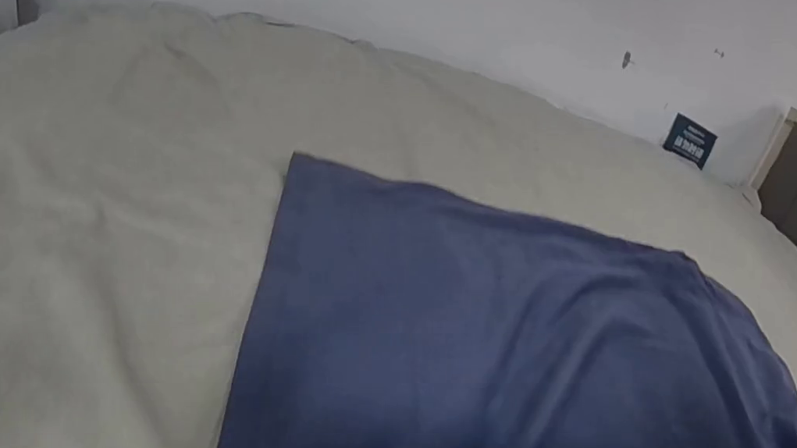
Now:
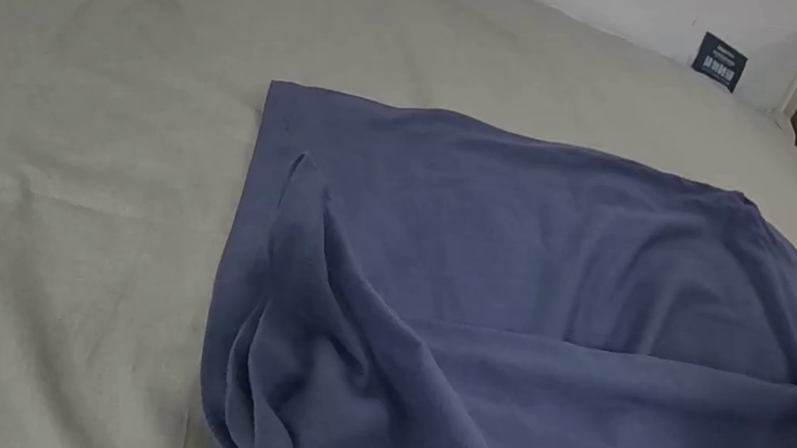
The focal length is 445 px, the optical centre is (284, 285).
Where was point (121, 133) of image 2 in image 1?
[175, 180]
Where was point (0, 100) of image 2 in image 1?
[67, 139]
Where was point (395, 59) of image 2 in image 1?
[390, 140]
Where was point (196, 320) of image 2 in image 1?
[237, 317]
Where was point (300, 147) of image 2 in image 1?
[314, 204]
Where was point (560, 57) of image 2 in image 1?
[533, 140]
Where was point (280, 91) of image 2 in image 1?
[300, 161]
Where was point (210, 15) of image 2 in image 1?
[241, 90]
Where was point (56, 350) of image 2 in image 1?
[130, 329]
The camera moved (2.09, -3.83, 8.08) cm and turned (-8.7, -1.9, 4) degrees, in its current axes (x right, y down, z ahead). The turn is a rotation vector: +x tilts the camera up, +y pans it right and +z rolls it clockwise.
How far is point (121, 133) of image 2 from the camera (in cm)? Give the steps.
Match in image 1: (175, 180)
Lens distortion: too large to triangulate
Depth ≈ 28.7 cm
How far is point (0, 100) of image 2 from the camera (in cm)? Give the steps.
Match in image 1: (67, 139)
Lens distortion: too large to triangulate
Depth ≈ 31.3 cm
